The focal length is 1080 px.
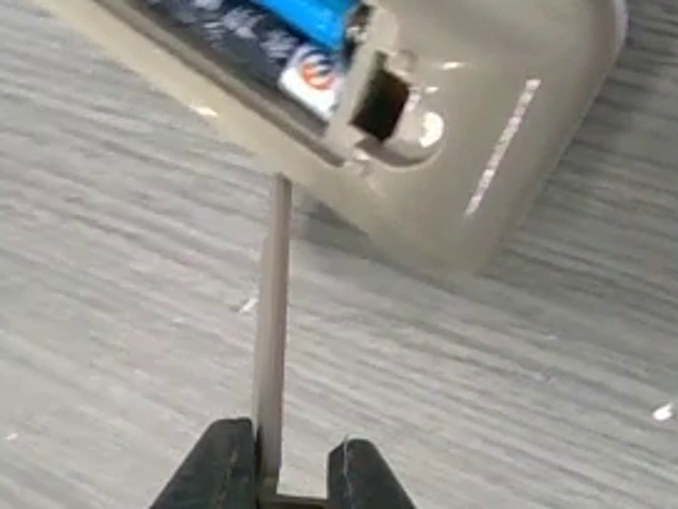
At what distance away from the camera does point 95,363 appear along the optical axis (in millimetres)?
237

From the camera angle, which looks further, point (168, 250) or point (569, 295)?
point (168, 250)

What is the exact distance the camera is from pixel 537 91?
0.456ft

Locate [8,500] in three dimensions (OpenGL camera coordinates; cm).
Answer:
(-8.9, -6.6, -28.4)

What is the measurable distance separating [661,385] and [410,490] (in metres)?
0.057

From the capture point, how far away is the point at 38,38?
20.5 cm

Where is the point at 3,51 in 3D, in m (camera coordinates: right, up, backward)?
(-0.065, 0.039, -0.211)

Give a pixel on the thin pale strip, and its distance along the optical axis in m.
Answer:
(272, 330), 0.162 m

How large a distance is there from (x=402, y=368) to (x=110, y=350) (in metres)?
0.074

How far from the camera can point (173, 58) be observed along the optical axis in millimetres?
162

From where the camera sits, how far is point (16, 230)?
0.765 feet

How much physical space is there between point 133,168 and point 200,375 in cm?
4.5

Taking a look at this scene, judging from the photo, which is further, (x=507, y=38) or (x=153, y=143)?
(x=153, y=143)

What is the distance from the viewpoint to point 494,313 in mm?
175

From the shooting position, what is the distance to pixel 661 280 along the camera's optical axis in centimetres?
15.7

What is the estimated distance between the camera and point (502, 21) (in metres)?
0.136

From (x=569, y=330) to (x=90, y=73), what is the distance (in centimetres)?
9.9

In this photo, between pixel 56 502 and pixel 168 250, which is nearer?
pixel 168 250
